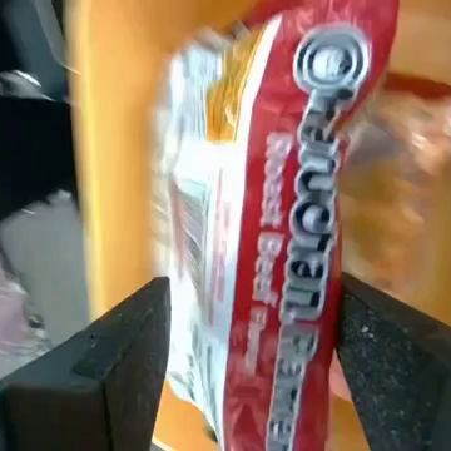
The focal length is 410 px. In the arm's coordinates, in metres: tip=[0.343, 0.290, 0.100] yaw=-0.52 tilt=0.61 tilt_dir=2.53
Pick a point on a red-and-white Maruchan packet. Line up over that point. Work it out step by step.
Red-and-white Maruchan packet: pixel (268, 214)
Spot straight below the gripper: (251, 296)
Error right in the image ~ 0.008 m
Error up in the image ~ 0.026 m
Image right, in the arm's axes = (cos(yaw), sin(yaw)) = (cos(-0.52), sin(-0.52)) = (0.868, -0.497)
Image up, in the arm's axes = (-sin(yaw), cos(yaw)) = (0.497, 0.868)
Move = error right * image right + error up * image up = 0.008 * (0.868, -0.497) + 0.026 * (0.497, 0.868) = (0.020, 0.019) m
Target = tip + move = (0.343, 0.290) + (0.020, 0.019) = (0.363, 0.309) m
Length of the move = sqrt(0.020**2 + 0.019**2) = 0.028 m
Lined up before moving (within 0.02 m)? 0.028 >= 0.02, so no
